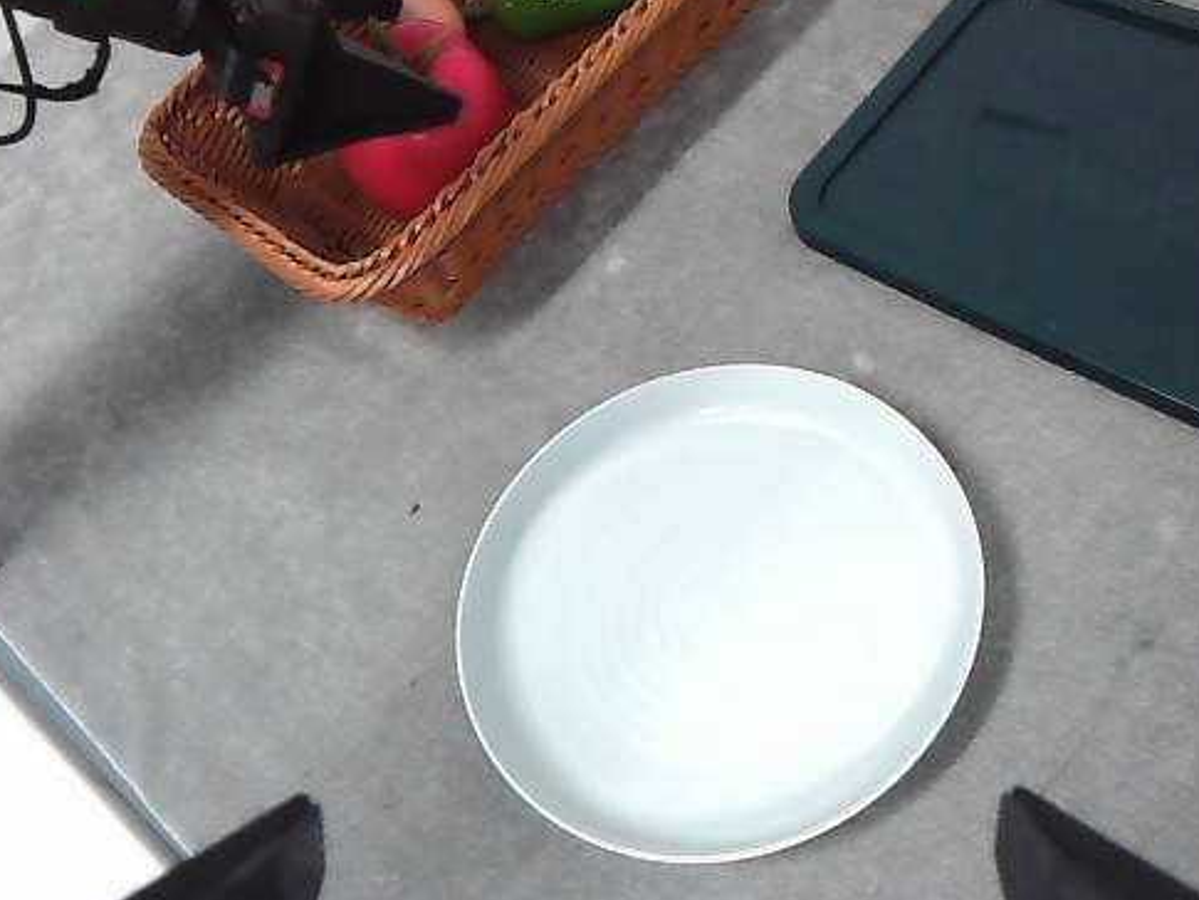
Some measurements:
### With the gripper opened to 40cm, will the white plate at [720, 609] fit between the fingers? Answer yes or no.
yes

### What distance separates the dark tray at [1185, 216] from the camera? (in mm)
Approximately 409mm.

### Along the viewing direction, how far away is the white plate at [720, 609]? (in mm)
Its depth is about 395mm.

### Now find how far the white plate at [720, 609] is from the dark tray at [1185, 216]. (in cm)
About 22cm, straight-line.

